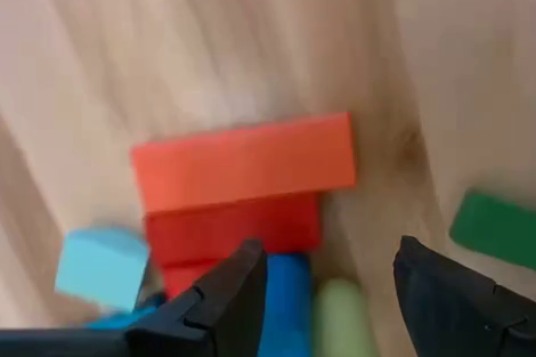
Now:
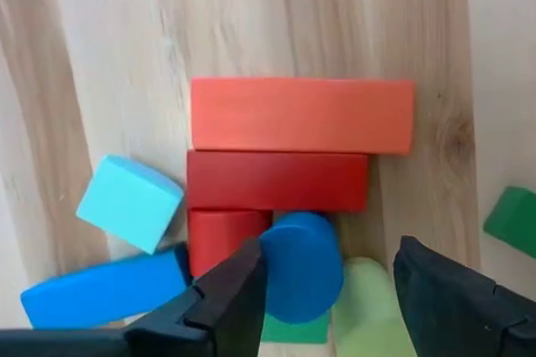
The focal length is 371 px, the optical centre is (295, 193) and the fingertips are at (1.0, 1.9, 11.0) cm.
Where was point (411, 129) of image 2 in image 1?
[353, 161]
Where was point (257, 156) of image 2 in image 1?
[210, 211]
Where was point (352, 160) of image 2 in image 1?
[303, 199]
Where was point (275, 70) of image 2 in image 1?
[212, 119]
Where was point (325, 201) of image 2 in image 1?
[284, 242]
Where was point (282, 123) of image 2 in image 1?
[226, 177]
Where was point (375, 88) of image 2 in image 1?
[311, 126]
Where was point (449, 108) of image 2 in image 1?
[394, 124]
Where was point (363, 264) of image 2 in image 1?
[333, 291]
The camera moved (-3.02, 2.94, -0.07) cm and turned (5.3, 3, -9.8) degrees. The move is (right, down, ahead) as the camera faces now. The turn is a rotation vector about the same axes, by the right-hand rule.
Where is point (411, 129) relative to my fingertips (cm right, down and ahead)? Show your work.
Match in image 1: (353, 161)
Lens distortion: small
Without the rotation = (353, 161) rotated by (-5.3, -3, 9.8) degrees = (335, 204)
Disparity in x = 335 − 411 = -76 px
Pixels from centre = 335 − 295 = 40 px
Depth = (focal length × move right − pixels from centre × move ahead) ÷ disparity = (371 × (-3.02) − 40 × (-0.07)) ÷ (-76) = (-1120.42 − (-2.8)) ÷ (-76) = -1117.62 ÷ (-76) = 14.7 cm
Right of the camera = (x − centre x) × depth ÷ focal length = (411 − 295) × 14.7 ÷ 371 = 4.6 cm
Down from the camera = (y − centre y) × depth ÷ focal length = (129 − 193) × 14.7 ÷ 371 = -2.5 cm
From the fingertips = (right, down, depth) − fingertips = (4.6, -2.5, 14.7) − (1.0, 1.9, 11.0) = (3.6, -4.4, 3.7) cm
Between the fingers? no
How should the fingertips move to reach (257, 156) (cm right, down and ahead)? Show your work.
Match in image 1: (210, 211)
Lens distortion: small
Without the rotation = (210, 211) rotated by (-5.3, -3, 9.8) degrees = (184, 229)
Disparity in x = 184 − 257 = -73 px
Pixels from centre = 184 − 295 = -111 px
Depth = (focal length × move right − pixels from centre × move ahead) ÷ disparity = (371 × (-3.02) − (-111) × (-0.07)) ÷ (-73) = (-1120.42 − 7.77) ÷ (-73) = -1128.19 ÷ (-73) = 15.5 cm
Right of the camera = (x − centre x) × depth ÷ focal length = (257 − 295) × 15.5 ÷ 371 = -1.6 cm
Down from the camera = (y − centre y) × depth ÷ focal length = (156 − 193) × 15.5 ÷ 371 = -1.5 cm
From the fingertips = (right, down, depth) − fingertips = (-1.6, -1.5, 15.5) − (1.0, 1.9, 11.0) = (-2.6, -3.4, 4.5) cm
Between the fingers? no
